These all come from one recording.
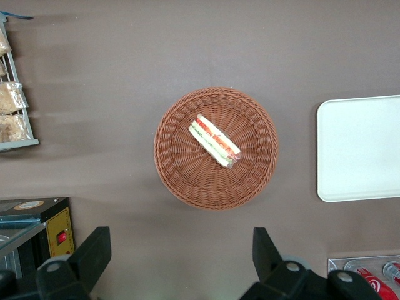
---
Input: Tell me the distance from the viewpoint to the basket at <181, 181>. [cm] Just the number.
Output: 61.3
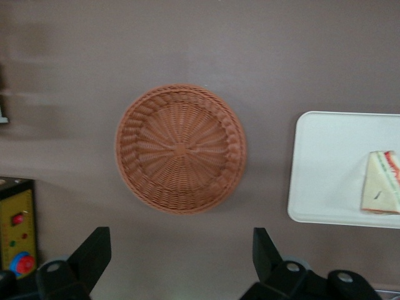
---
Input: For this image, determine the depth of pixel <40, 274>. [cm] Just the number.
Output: 10.0
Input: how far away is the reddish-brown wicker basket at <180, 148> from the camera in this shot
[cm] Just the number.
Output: 57.5
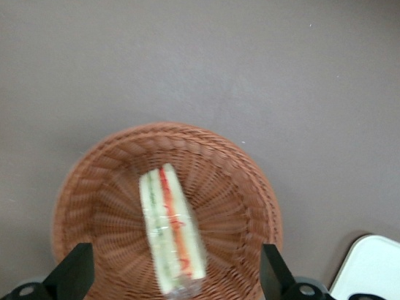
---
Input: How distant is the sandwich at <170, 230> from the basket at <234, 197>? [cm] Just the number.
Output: 11.8
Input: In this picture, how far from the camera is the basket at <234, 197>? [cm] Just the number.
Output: 39.5
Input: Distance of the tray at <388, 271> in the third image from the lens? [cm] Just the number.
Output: 42.0
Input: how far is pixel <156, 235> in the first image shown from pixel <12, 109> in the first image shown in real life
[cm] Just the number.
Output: 46.1
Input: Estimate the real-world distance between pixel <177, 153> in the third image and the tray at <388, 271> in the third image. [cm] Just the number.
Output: 36.3
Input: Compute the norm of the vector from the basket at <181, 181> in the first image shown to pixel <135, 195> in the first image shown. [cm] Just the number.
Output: 13.3
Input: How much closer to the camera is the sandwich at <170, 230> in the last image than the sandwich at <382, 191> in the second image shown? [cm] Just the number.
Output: 24.7
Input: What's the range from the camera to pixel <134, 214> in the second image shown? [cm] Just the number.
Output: 62.8
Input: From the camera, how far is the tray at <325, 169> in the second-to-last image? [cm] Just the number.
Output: 56.3
